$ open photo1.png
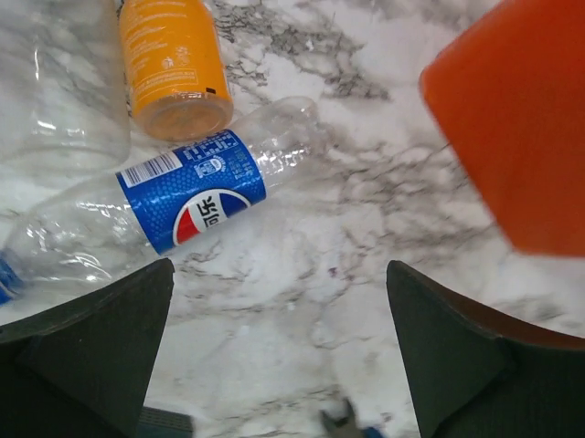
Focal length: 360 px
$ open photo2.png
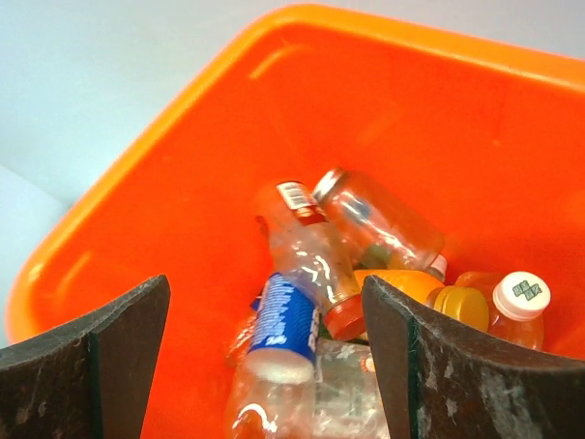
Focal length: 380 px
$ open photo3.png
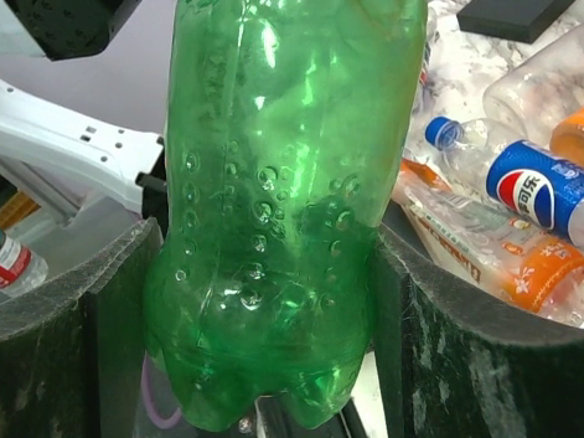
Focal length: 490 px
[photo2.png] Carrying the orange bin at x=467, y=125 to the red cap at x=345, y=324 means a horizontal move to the left in the frame.
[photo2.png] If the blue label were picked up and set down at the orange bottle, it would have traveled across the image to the right.
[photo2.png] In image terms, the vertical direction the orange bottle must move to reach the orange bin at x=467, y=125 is up.
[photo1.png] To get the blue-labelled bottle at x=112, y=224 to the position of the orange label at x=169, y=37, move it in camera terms 0.052 m right, 0.110 m up and 0.037 m back.
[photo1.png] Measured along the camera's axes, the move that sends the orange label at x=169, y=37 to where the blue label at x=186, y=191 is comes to 0.011 m right, 0.091 m down and 0.002 m back.
